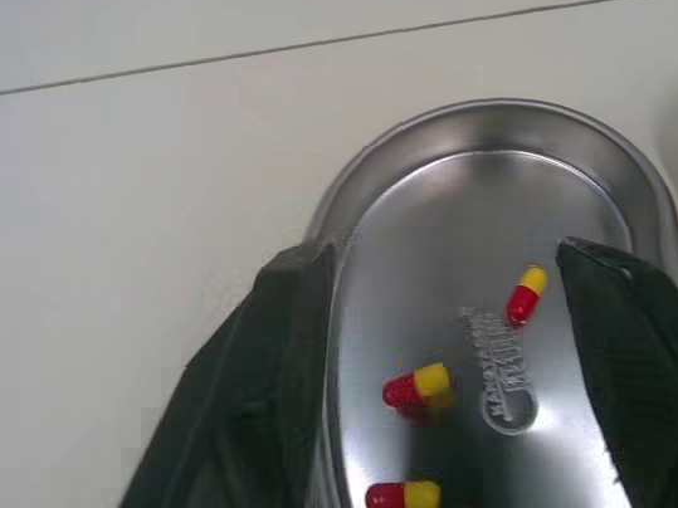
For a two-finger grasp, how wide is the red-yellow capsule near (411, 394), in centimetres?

1.1 cm

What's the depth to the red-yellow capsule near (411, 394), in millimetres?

Close to 138 mm.

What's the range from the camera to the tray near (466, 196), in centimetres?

18.1 cm or so.

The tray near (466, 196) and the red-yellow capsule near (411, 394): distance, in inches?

Around 2.9 in, point to point.

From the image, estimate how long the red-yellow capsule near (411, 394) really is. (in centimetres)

It comes to about 1.9 cm.

